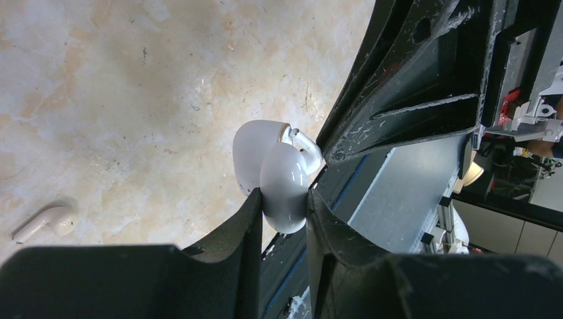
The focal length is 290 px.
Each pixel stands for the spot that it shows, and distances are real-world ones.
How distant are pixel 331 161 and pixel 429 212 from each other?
713mm

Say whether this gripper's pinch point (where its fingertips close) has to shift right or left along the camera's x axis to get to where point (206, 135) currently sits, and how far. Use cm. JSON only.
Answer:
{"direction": "left", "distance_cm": 6.7}

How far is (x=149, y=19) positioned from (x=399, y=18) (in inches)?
6.12

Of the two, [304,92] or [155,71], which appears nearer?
[155,71]

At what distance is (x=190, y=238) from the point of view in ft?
0.832

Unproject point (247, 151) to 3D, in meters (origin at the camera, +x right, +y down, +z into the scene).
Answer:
(-0.020, -0.004, 0.152)

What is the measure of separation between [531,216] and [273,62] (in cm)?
431.1

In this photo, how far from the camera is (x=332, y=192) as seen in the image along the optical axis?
1.312ft

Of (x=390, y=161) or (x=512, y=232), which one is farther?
(x=512, y=232)

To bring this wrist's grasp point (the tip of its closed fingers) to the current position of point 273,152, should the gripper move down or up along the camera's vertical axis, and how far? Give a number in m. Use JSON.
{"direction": "up", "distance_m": 0.023}

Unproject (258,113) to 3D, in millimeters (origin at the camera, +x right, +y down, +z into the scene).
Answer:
(-26, -44, 274)

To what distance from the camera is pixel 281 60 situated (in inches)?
10.93

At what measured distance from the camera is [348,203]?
1.416 feet

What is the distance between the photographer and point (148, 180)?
0.214 meters

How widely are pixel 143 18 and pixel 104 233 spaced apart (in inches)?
5.88

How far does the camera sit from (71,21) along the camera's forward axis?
0.525 feet

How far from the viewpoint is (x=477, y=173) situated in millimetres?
2803

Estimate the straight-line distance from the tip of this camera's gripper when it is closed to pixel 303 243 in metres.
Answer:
0.247

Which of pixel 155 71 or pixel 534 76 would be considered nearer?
pixel 534 76

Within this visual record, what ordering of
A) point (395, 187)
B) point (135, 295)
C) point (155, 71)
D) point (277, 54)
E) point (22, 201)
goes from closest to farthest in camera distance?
point (135, 295)
point (22, 201)
point (155, 71)
point (277, 54)
point (395, 187)

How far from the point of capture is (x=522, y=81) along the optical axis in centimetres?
12.6

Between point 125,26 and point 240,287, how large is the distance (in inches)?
7.32

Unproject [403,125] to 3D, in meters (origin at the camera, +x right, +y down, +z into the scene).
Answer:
(0.061, -0.018, 0.150)

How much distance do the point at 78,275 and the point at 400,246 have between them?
0.706 m

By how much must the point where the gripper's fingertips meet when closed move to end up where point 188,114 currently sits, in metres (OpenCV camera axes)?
(-0.076, -0.054, 0.074)

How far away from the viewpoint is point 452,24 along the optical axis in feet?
0.343

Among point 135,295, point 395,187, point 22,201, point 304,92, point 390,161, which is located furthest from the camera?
point 395,187
